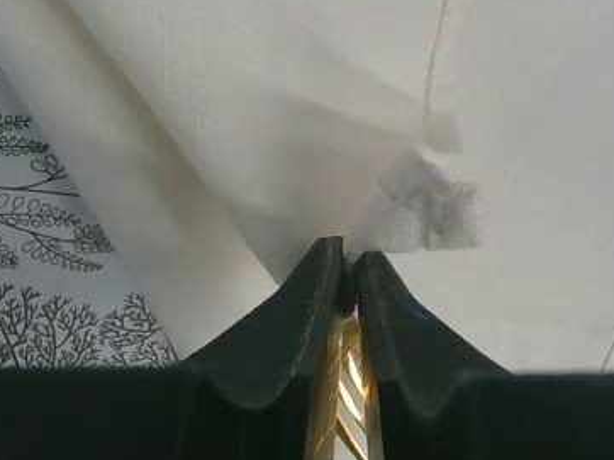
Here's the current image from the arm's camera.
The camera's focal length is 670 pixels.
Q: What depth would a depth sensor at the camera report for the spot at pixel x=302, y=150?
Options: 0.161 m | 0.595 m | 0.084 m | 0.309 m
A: 0.161 m
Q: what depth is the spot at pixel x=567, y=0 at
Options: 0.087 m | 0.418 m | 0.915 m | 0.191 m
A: 0.191 m
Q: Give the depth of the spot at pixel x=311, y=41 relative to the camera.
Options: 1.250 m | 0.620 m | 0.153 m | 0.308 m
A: 0.153 m
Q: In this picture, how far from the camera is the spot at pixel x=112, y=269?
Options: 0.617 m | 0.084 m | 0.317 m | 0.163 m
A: 0.163 m
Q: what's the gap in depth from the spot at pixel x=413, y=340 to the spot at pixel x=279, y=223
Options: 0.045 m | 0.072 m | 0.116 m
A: 0.072 m
